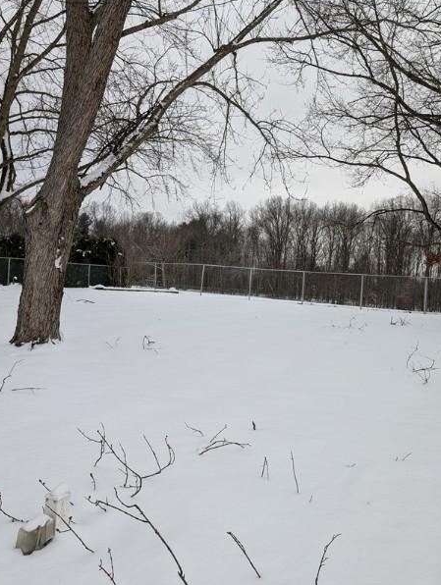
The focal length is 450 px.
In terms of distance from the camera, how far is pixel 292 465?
7.60ft

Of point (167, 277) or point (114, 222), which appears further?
point (114, 222)

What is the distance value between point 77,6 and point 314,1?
13.0ft

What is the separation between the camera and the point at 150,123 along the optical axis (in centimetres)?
578

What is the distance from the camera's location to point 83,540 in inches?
68.2

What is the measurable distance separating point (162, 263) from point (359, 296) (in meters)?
10.6

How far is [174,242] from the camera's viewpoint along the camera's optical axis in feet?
155

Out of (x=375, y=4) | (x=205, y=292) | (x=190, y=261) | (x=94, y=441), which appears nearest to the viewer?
(x=94, y=441)

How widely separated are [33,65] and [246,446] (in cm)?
1226

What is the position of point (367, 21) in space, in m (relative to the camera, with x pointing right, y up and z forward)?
(2.34, 4.31, 6.93)

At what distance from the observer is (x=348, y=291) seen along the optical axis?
61.8 ft

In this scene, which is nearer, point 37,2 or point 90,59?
point 90,59

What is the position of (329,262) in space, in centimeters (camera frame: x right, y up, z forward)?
(1011, 280, 4153)

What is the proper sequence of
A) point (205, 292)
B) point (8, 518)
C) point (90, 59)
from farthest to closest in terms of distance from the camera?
point (205, 292) > point (90, 59) > point (8, 518)

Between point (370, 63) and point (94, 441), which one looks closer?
point (94, 441)

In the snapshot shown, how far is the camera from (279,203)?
46038 mm

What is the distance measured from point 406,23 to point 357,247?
3155 centimetres

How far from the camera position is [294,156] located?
771 cm

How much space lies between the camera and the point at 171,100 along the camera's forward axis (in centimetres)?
564

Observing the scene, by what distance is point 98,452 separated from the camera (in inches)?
96.8

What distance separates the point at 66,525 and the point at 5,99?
1277 cm

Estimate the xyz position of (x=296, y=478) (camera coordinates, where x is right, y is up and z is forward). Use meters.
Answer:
(0.35, -0.86, 2.13)

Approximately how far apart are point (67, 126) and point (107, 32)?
43.5 inches
